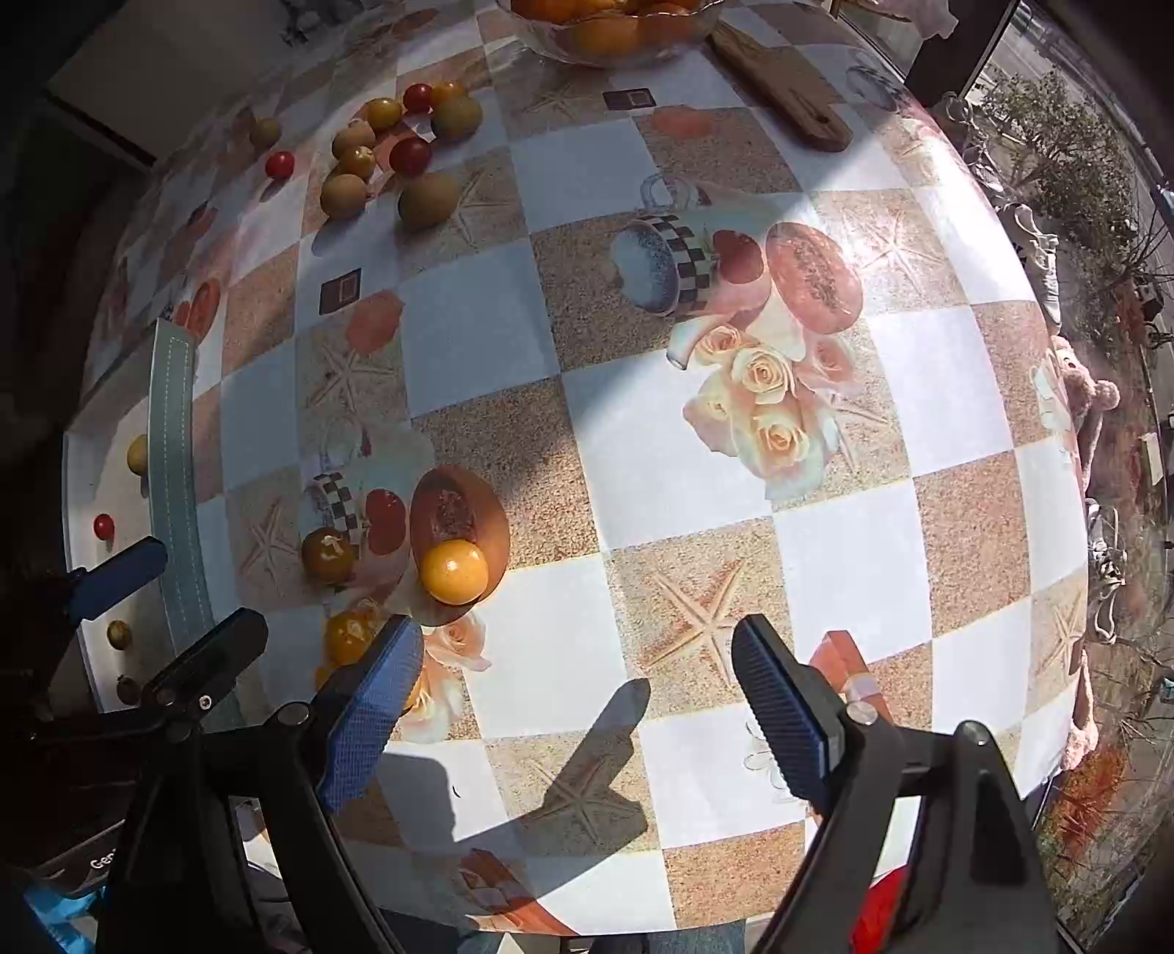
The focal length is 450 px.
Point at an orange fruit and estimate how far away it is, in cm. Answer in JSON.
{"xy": [453, 571], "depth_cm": 14.7}
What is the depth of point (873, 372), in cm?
14.2
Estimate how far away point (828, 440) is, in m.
0.14
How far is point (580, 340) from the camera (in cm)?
16.1
